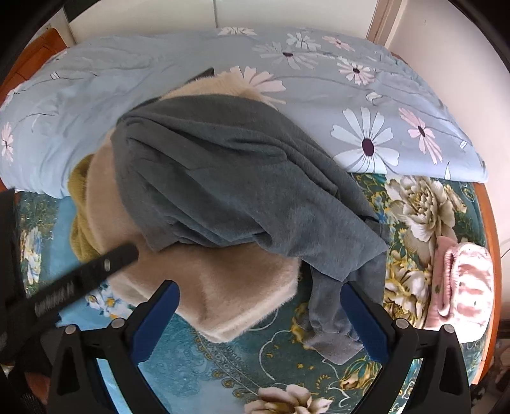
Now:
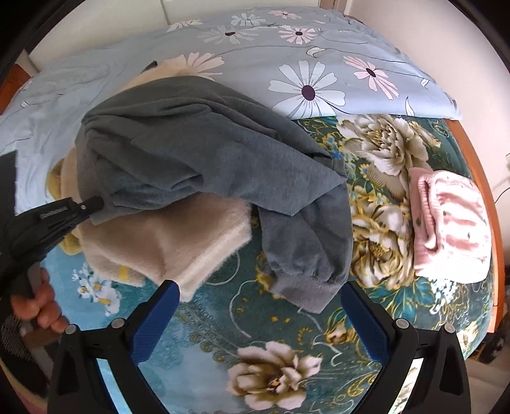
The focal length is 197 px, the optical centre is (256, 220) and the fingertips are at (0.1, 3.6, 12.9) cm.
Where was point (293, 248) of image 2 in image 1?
[336, 310]
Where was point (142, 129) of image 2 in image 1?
[205, 160]
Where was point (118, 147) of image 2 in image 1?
[171, 175]
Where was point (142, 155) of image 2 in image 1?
[202, 195]
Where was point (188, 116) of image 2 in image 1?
[261, 158]
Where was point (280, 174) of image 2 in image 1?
[341, 242]
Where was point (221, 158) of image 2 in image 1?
[292, 220]
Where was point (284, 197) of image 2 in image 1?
[340, 265]
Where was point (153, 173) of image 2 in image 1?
[215, 219]
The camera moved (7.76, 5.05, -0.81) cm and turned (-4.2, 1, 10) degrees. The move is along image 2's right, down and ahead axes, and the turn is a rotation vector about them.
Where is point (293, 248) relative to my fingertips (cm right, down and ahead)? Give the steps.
In image 1: (336, 310)
Lens distortion: too large to triangulate
Depth: about 26.0 cm
Right of the camera = (x - centre x) * depth / focal length = (293 - 256) * 26.0 / 197 = 4.9 cm
Down from the camera = (y - centre y) * depth / focal length = (248 - 220) * 26.0 / 197 = 3.7 cm
From the fingertips = (right, down, depth) - fingertips = (4.9, 3.7, 26.0) - (0.1, 3.6, 12.9) = (4.8, 0.1, 13.1) cm
Between the fingers? no
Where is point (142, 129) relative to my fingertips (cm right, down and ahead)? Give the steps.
In image 1: (205, 160)
Lens distortion: too large to triangulate
Depth: about 20.5 cm
Right of the camera: about -14.9 cm
Down from the camera: about -11.9 cm
From the fingertips = (right, down, depth) - fingertips = (-14.9, -11.9, 20.5) - (0.1, 3.6, 12.9) = (-15.0, -15.5, 7.6) cm
Between the fingers? no
